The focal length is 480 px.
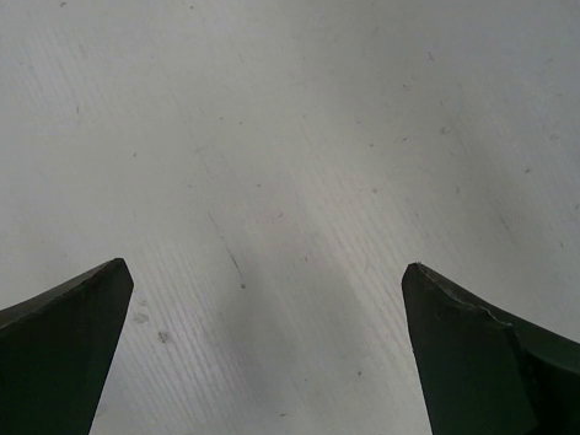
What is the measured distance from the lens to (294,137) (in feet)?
0.830

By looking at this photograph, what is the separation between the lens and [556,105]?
9.91 inches

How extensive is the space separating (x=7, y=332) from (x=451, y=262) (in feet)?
0.677

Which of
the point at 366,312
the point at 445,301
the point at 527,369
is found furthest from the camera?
the point at 366,312

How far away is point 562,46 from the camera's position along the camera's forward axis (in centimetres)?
25.5

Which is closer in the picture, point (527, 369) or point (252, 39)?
point (527, 369)

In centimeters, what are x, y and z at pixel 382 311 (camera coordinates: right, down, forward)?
(4.7, 4.7, 24.3)

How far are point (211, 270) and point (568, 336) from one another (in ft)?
0.599

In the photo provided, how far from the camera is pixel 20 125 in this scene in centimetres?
25.7

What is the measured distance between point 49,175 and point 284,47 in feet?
0.468

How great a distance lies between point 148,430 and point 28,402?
16.4cm

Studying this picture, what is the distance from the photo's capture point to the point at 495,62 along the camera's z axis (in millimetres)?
255

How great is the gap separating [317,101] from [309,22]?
0.044m

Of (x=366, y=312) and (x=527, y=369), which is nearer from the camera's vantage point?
(x=527, y=369)

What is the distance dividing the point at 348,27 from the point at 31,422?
23.3 centimetres

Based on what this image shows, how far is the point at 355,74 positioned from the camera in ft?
0.839

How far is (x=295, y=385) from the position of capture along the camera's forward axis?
240 millimetres

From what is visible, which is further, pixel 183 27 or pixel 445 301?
pixel 183 27

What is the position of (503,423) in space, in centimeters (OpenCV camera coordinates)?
(3.8, 3.6, 8.4)

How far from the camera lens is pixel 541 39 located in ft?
0.838

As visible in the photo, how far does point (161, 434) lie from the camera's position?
239 mm

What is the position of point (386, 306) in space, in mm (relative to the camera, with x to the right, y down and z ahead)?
(49, 45, 243)

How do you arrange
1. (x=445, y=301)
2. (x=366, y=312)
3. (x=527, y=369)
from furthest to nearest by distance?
(x=366, y=312) > (x=445, y=301) > (x=527, y=369)
